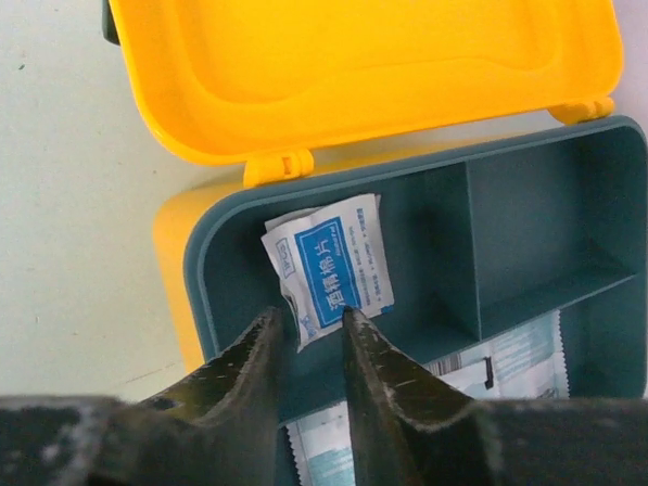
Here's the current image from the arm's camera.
the medicine kit @ 272,80 distance along gripper axis - 8 cm
left or right the medicine kit @ 272,80 - left
